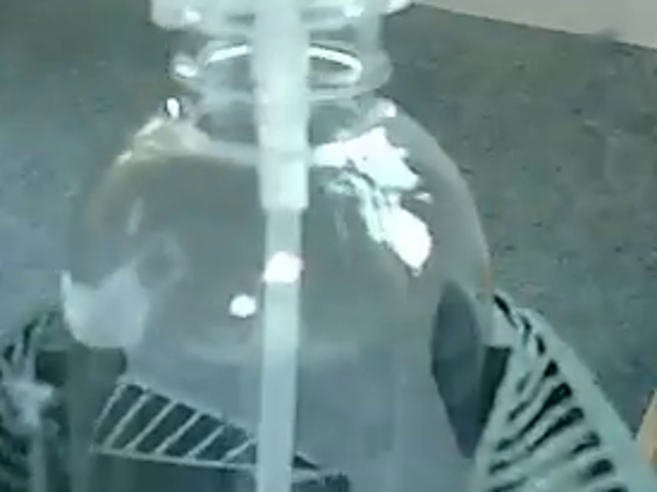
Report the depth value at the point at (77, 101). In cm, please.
52.6 centimeters.
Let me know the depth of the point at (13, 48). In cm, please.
58.2 centimeters.
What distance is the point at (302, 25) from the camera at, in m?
0.116 meters.
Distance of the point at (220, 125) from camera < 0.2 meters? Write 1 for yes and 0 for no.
1
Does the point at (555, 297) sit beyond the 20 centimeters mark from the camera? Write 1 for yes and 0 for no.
1
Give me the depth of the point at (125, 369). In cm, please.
12.1 centimeters.
